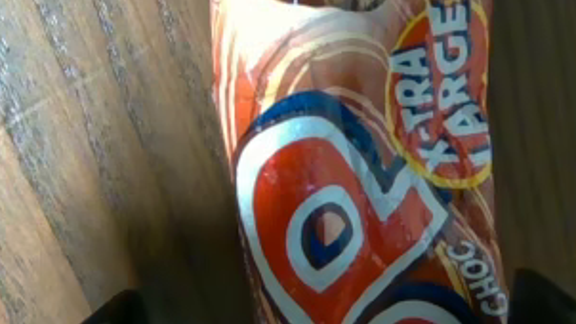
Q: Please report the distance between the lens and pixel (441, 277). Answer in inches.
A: ~3.2 in.
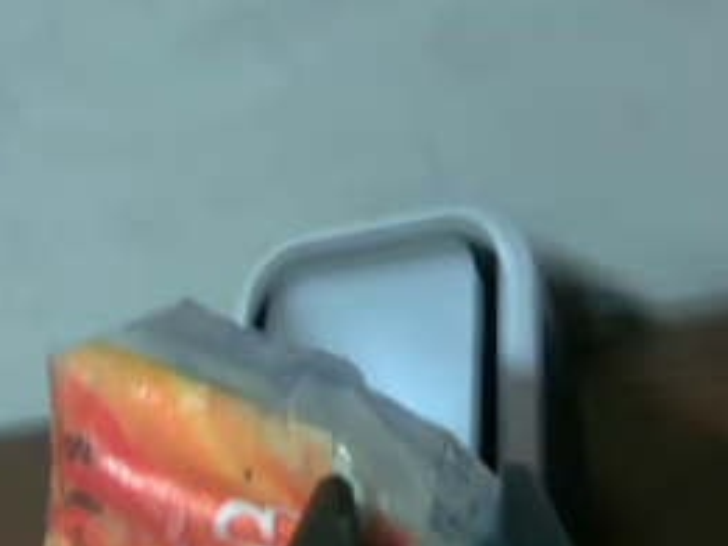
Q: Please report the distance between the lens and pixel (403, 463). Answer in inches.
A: ~3.6 in.
